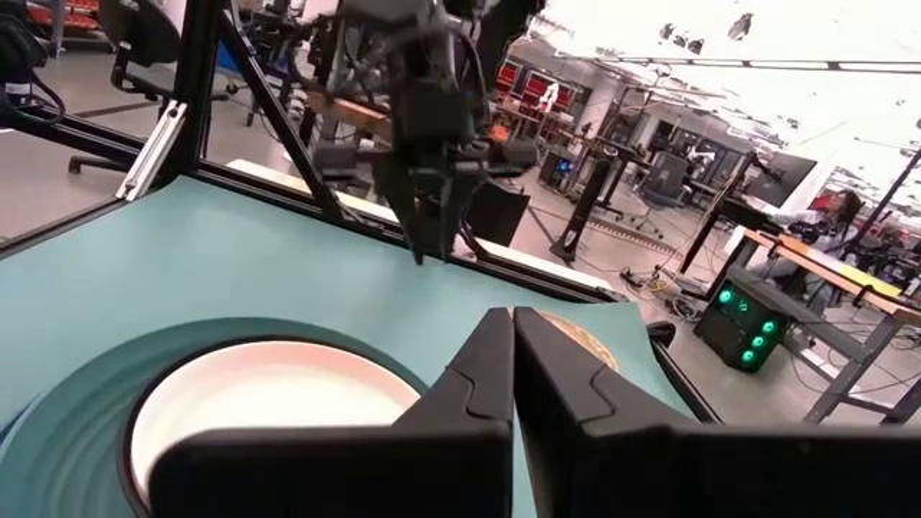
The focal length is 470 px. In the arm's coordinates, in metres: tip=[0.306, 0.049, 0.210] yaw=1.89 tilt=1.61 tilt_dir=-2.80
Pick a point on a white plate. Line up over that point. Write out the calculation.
White plate: at (264, 383)
Going straight down, the gripper lands: below the picture
Gap right in the picture ≈ -0.093 m
Gap up in the picture ≈ 0.183 m
Picture right, in the arm's axes = (cos(yaw), sin(yaw)) = (cos(1.89), sin(1.89)) = (-0.314, 0.949)
Picture up, in the arm's axes = (-sin(yaw), cos(yaw)) = (-0.949, -0.314)
Move = gap right × picture right + gap up × picture up = -0.093 × (-0.314, 0.949) + 0.183 × (-0.949, -0.314) = (-0.144, -0.146) m
Goal = tip + move = (0.306, 0.049) + (-0.144, -0.146) = (0.162, -0.097) m
Length of the move = √((-0.144)² + (-0.146)²) = 0.205 m
Lined up to begin with (within 0.02 m)? 0.205 ≥ 0.02, so no
